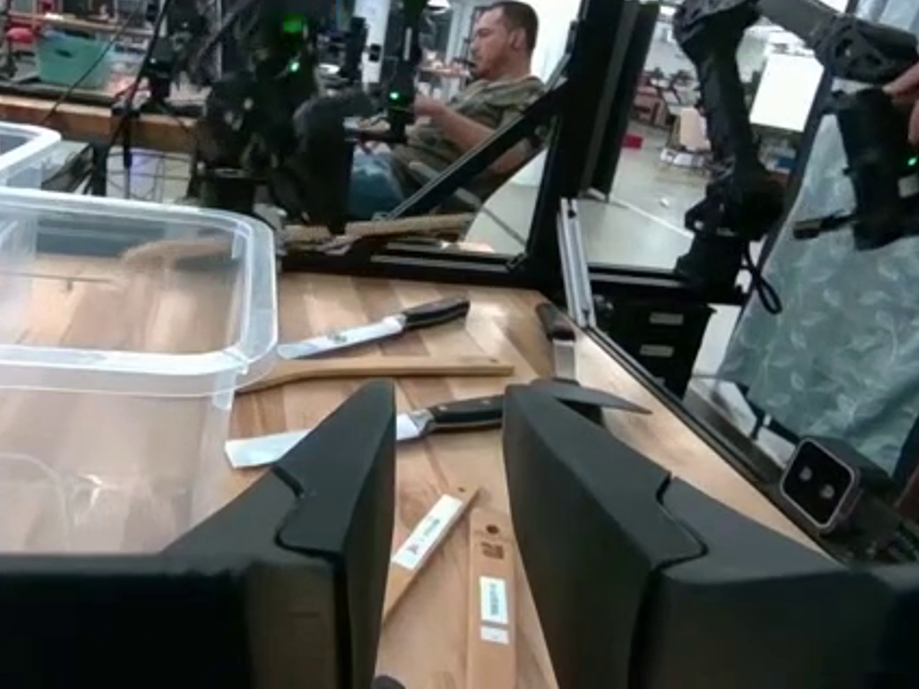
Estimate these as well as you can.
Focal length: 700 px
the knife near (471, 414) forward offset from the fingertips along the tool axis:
36 centimetres
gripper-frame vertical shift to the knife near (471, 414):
20 centimetres down
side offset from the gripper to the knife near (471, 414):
5 centimetres right
